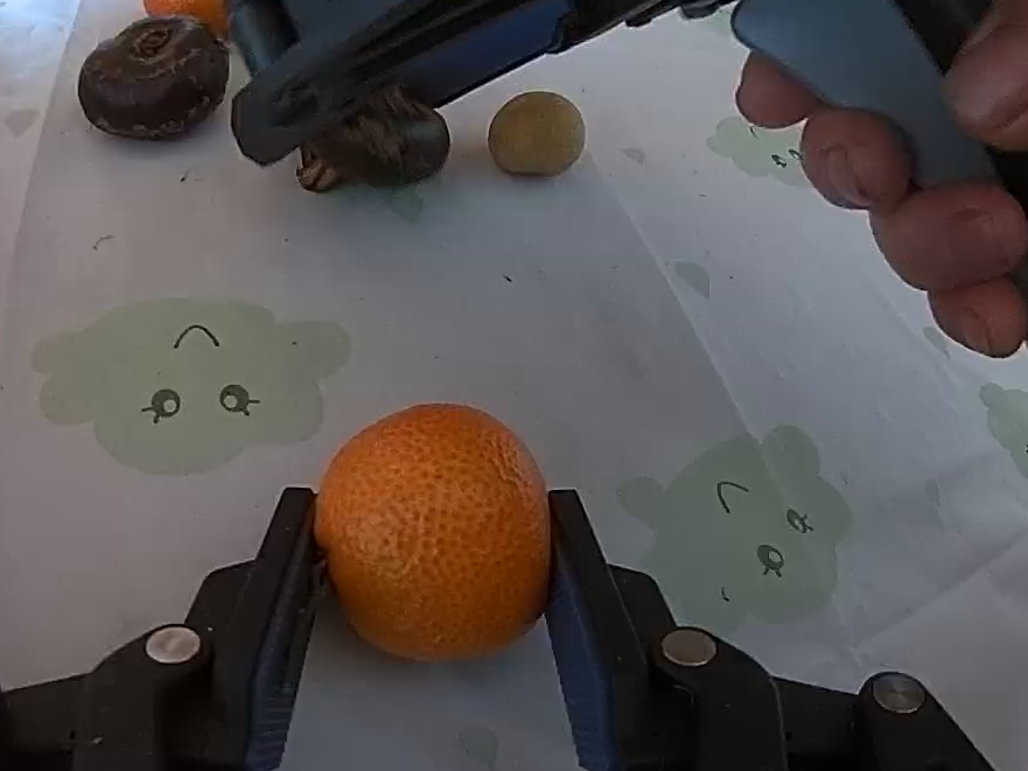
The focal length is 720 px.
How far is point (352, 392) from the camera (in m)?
0.148
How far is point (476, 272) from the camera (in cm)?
17.8
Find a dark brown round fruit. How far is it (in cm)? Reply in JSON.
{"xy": [155, 77], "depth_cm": 17.3}
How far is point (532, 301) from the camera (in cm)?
17.5
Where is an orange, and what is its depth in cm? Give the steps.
Location: (434, 498)
Endpoints: (329, 572), (545, 496)
Span in the image = √((545 − 329)² + (572 − 496)²) = 229 px
Actual span ≈ 3.4 cm
Distance = focal length × actual span ÷ span in the image = 720 × 3.4 ÷ 229 = 10.7 cm
